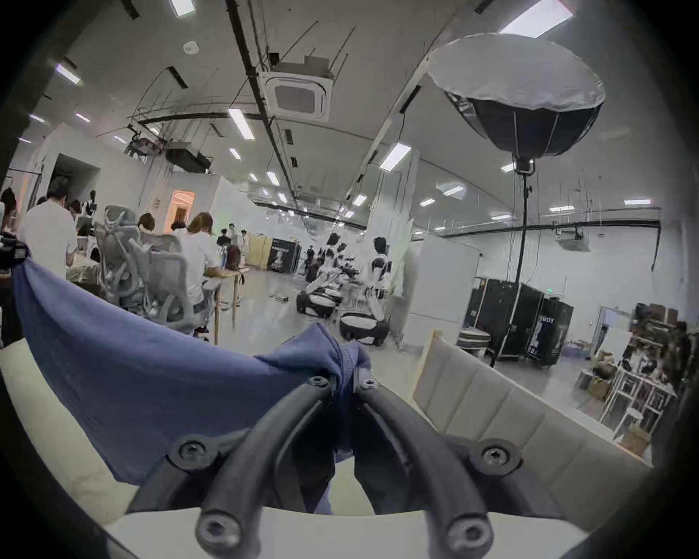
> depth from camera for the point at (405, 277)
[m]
3.41 meters
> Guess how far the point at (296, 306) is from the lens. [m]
3.64 meters
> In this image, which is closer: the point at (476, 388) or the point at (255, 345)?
the point at (476, 388)
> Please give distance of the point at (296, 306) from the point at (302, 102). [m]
3.37 meters
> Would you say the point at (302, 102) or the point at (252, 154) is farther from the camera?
the point at (252, 154)
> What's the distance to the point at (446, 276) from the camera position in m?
2.87 meters
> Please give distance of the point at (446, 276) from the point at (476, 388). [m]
2.54 meters
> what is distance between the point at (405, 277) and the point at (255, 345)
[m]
2.51 meters
